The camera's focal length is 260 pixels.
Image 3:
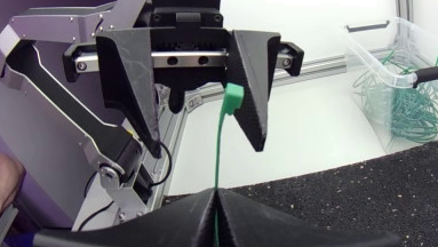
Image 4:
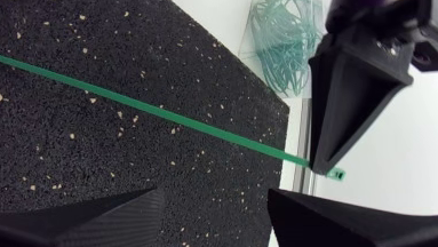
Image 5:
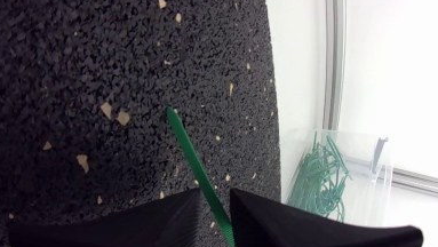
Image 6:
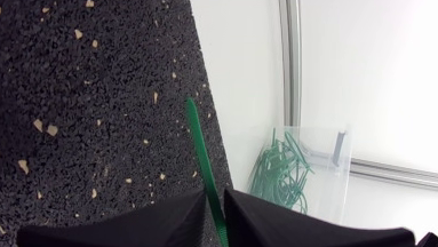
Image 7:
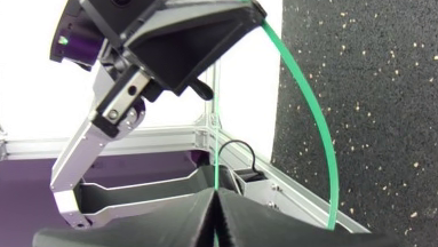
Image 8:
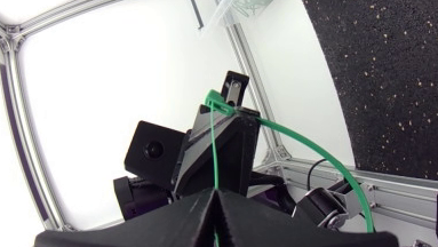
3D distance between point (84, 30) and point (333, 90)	75.4 centimeters
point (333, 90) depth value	51.5 centimeters
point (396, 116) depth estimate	35.8 centimeters
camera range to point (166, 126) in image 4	28.7 centimeters
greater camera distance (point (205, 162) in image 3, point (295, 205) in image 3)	point (205, 162) in image 3
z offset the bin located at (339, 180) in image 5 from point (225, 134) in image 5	24.6 centimeters
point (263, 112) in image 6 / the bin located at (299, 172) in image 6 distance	13.1 centimeters
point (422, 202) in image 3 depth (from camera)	29.1 centimeters
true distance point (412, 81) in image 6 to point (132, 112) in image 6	62.5 centimeters
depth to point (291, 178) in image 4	51.7 centimeters
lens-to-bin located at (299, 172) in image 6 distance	45.1 centimeters
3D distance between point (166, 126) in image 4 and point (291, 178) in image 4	33.0 centimeters
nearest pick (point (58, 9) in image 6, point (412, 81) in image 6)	point (58, 9) in image 6
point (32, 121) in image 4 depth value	18.0 centimeters
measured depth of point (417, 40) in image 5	41.9 centimeters
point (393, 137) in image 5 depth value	60.1 centimeters
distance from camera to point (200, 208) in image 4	31.1 centimeters
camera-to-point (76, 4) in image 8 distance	69.1 centimeters
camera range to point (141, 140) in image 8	21.6 centimeters
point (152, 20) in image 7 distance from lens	14.6 centimeters
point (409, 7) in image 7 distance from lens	22.2 centimeters
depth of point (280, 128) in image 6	55.9 centimeters
